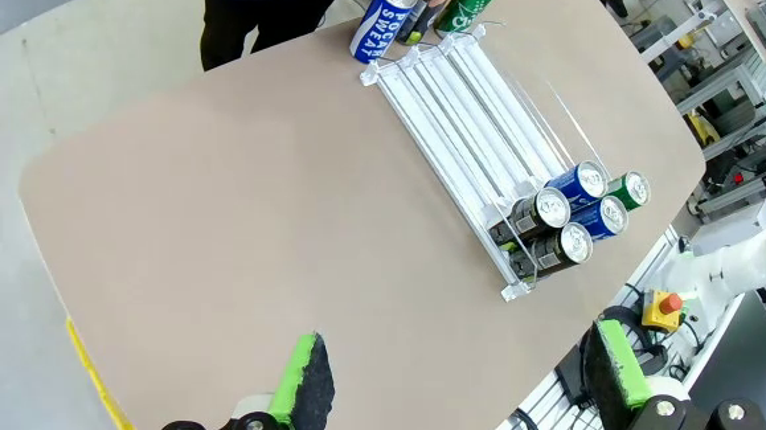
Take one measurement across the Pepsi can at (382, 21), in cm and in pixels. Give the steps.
True size ≈ 4.8 cm
Endpoints: (366, 11), (397, 30)
Size in the image = √((397 − 366)² + (30 − 11)²) = 36 px
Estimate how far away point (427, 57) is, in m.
0.716
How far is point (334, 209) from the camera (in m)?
0.584
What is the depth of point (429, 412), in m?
0.549
